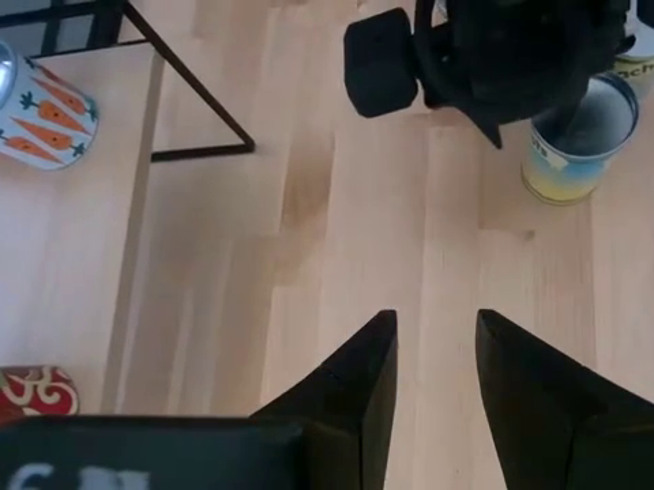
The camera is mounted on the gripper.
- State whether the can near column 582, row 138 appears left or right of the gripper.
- right
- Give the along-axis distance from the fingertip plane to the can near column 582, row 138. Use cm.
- ~20.5 centimetres
